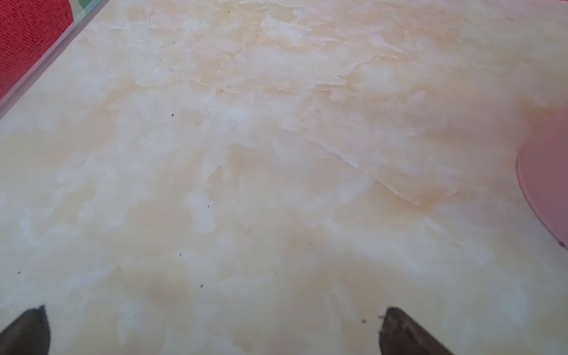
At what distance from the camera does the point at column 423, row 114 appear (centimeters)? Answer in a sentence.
In camera coordinates, the point at column 423, row 114 has a depth of 25.7 centimeters.

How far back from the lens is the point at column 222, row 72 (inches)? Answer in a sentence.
The z-distance from the camera to the point at column 222, row 72 is 10.1 inches.

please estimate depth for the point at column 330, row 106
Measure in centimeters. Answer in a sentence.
The camera is separated from the point at column 330, row 106 by 25.0 centimeters.

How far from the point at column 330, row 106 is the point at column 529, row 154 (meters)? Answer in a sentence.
The actual distance between the point at column 529, row 154 and the point at column 330, row 106 is close to 0.114 meters.

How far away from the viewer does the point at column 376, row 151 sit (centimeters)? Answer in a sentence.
From the viewpoint of this photo, the point at column 376, row 151 is 23.2 centimeters away.

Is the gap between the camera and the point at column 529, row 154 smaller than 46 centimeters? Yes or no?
yes

